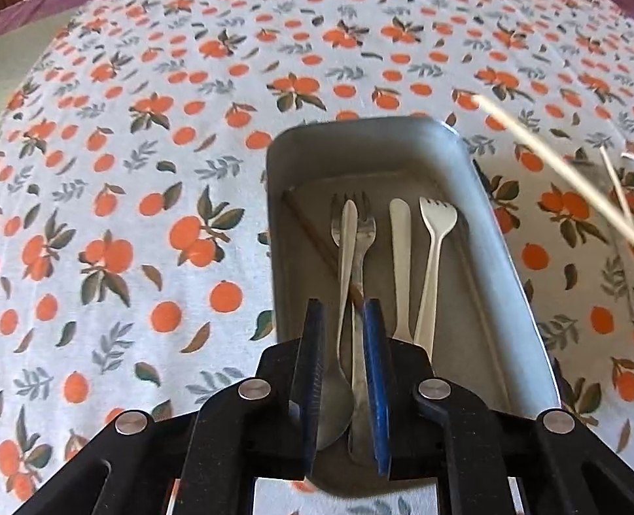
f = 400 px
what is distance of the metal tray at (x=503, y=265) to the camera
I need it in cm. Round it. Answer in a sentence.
The metal tray at (x=503, y=265) sits 20 centimetres from the camera.
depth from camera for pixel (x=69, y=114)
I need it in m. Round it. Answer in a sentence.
Along the camera's viewing axis, pixel (x=69, y=114) is 0.35 metres out.
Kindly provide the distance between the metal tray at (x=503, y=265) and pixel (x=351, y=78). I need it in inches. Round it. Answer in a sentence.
The 3D distance between the metal tray at (x=503, y=265) and pixel (x=351, y=78) comes to 10 inches.
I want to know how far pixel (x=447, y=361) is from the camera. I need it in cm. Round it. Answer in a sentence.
From where the picture was taken, pixel (x=447, y=361) is about 22 centimetres away.
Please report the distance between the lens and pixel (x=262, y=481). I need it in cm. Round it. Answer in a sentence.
From the viewpoint of this photo, pixel (x=262, y=481) is 19 centimetres away.
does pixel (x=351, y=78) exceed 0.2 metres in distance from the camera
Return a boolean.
True
